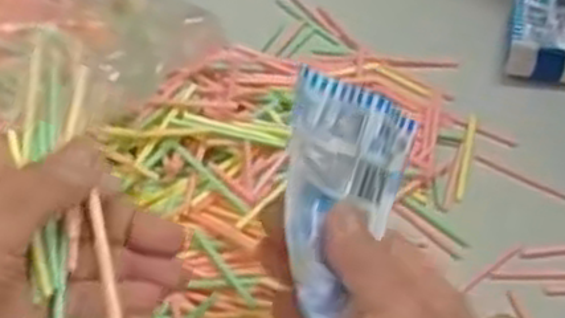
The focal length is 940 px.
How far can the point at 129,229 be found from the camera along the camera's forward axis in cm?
38.9

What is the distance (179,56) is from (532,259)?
0.213 m

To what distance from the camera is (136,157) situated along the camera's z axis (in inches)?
20.36

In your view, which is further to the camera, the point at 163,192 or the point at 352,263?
the point at 163,192

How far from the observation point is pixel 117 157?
1.674 feet

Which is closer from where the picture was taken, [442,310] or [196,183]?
[442,310]

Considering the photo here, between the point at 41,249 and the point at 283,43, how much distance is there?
29.2 centimetres

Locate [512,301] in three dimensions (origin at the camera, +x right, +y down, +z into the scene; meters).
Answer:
(0.116, 0.072, 0.466)

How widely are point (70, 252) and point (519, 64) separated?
0.313 meters

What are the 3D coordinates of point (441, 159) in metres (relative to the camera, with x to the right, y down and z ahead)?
(0.091, 0.000, 0.536)

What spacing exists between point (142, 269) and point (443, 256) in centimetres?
17.5

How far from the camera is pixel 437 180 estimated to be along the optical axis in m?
0.527

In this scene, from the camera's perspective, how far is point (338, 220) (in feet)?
1.182

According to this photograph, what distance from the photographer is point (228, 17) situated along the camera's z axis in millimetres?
637

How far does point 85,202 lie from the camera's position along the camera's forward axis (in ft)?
1.218

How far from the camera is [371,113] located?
37.3cm

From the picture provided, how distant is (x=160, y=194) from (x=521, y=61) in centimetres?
22.9

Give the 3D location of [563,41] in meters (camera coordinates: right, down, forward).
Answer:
(0.168, -0.071, 0.559)

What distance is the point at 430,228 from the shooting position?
50.5 cm

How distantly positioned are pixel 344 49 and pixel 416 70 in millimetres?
48
